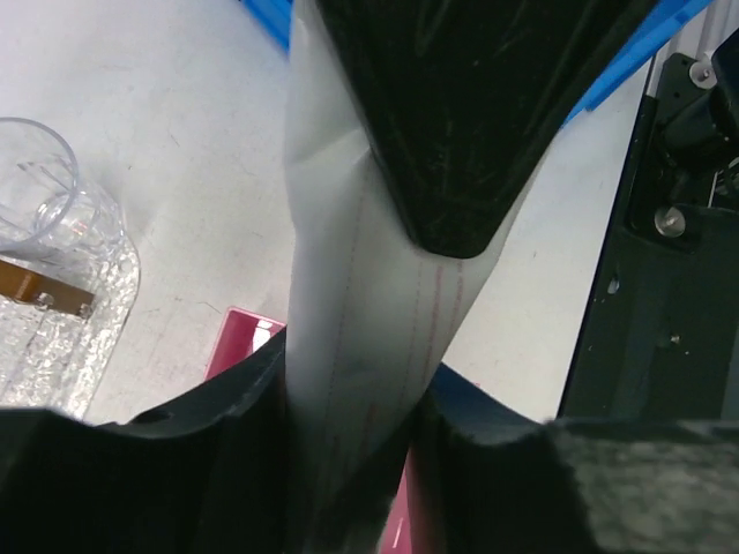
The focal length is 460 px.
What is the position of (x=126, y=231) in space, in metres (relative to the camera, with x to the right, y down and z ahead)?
(-0.191, -0.040, 0.357)

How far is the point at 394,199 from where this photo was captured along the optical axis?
7.2cm

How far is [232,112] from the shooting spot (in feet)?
1.271

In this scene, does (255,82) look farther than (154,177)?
Yes

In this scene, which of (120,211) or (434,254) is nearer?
(434,254)

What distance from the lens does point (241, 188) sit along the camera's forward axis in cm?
37.5

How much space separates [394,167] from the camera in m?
0.066

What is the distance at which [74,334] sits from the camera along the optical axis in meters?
0.335

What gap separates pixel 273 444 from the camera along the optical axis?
0.323 ft

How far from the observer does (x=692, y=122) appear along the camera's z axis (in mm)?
385

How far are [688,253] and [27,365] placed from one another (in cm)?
55.4

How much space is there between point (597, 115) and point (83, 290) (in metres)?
0.467

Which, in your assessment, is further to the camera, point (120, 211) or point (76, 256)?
point (120, 211)

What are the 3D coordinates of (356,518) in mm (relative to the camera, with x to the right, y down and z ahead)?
(-3, 56, 106)

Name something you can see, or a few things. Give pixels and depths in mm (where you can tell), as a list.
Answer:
- clear cup (40, 173)
- tray (105, 290): 344 mm

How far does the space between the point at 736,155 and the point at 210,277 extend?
45.3cm

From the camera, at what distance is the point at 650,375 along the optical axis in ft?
1.252

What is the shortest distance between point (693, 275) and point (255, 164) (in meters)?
0.400
